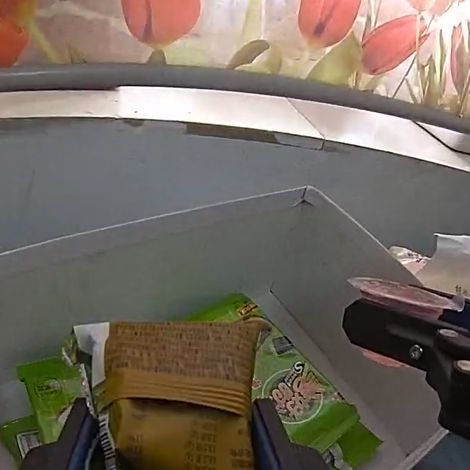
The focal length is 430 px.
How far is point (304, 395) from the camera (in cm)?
28.6
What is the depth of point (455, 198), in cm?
45.9
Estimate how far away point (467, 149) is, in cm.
47.3
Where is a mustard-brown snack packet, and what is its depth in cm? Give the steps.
Position in the image: (183, 410)
Endpoints: (107, 418), (250, 422)
Size in the image = sqrt((250 - 107)^2 + (422 - 418)^2) = 143 px
True size ≈ 3.6 cm
Distance = focal length * true size / size in the image = 430 * 3.6 / 143 = 10.8 cm
